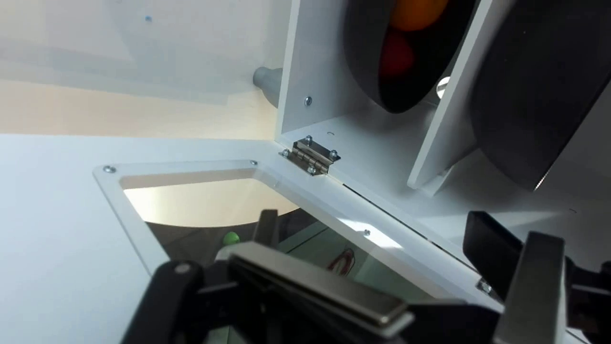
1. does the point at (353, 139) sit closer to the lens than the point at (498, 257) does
No.
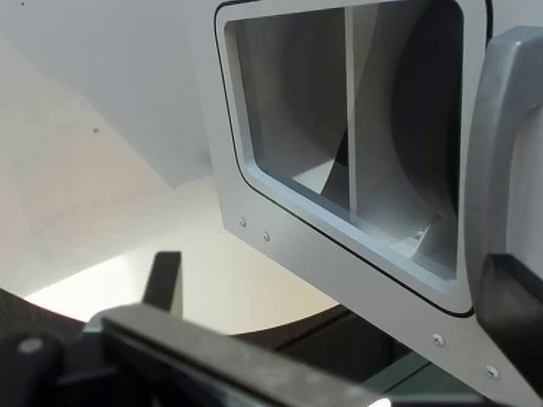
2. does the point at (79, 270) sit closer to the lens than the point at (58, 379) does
No.
